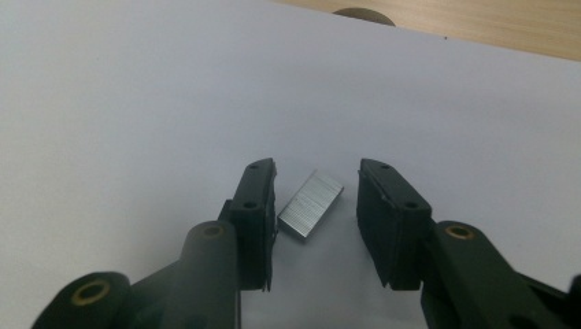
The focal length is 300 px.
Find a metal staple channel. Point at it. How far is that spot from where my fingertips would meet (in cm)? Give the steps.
Where the fingertips would meet: at (313, 181), depth ≈ 11.2 cm
Metal staple channel: at (302, 214), depth ≈ 10.7 cm
Ahead = object depth − fingertip depth = 10.7 − 11.2 = -0.5 cm
Right of the fingertips ≈ -0.4 cm
Down from the fingertips ≈ 1.1 cm
Total distance = √(ahead² + right² + down²) = √((-0.5)² + (-0.4)² + 1.1²) = 1.3 cm
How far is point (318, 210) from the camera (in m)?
0.108
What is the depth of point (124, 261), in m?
0.102
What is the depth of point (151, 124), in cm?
13.0
